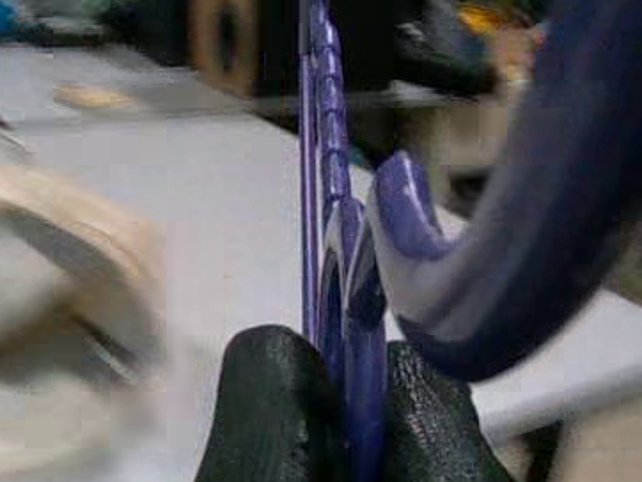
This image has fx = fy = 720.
nearer of pixel (6, 477) and pixel (328, 456):
pixel (328, 456)
pixel (408, 318) z distance from camera (centimetres):
6
pixel (442, 401) distance to camera (centimetres):
7
depth reading for pixel (410, 201) (centimetres):
6
pixel (401, 401) distance from viewpoint (centimetres):
7
depth reading for pixel (284, 450) (centimetres):
6
